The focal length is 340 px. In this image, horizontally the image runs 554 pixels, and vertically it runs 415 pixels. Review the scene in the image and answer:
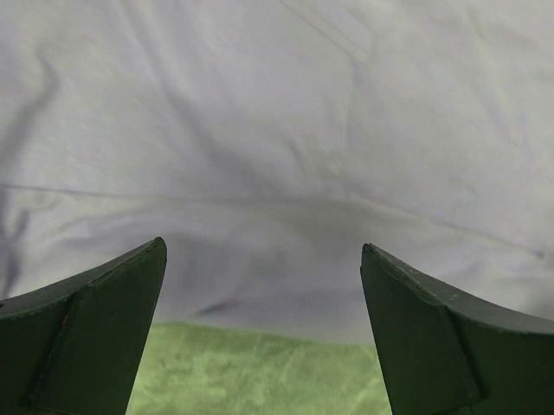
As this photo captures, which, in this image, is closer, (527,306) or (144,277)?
(144,277)

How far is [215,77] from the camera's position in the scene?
18.8cm

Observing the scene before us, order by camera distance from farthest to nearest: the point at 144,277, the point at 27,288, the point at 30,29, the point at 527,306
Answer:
the point at 527,306 → the point at 27,288 → the point at 30,29 → the point at 144,277

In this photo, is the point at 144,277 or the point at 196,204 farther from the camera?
the point at 196,204

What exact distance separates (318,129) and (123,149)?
0.374ft

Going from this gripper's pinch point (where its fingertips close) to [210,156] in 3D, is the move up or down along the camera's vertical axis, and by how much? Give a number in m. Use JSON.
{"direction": "up", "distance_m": 0.049}

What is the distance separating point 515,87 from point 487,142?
4.4 cm

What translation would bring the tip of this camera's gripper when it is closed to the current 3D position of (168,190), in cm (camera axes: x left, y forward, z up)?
(5.5, 4.4, 2.9)

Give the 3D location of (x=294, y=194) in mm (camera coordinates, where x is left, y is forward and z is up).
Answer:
(-12, 214, 10)

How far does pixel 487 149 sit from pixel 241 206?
18.7 cm

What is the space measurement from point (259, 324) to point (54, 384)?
0.519 ft

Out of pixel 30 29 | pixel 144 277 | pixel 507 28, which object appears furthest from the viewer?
pixel 507 28

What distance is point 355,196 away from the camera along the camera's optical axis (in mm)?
226

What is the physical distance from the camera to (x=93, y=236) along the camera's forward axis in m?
0.187

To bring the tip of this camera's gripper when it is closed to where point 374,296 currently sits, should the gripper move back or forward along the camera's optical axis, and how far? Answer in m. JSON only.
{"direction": "back", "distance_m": 0.021}

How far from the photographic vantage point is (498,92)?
0.241 meters

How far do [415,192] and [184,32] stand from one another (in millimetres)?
179

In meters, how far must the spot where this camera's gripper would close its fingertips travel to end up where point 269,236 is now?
0.066

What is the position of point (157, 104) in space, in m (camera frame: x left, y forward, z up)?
(0.064, 0.183, 0.057)

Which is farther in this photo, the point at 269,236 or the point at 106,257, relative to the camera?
the point at 269,236

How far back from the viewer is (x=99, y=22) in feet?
0.555

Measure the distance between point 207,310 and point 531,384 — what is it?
0.602ft

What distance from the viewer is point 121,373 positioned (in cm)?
10.8

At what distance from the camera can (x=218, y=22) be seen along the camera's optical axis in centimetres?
18.4

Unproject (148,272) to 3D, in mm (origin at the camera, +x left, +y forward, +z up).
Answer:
(49, 129, -24)

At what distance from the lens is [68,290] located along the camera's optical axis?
8.9cm

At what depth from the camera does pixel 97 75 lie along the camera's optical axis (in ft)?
0.568
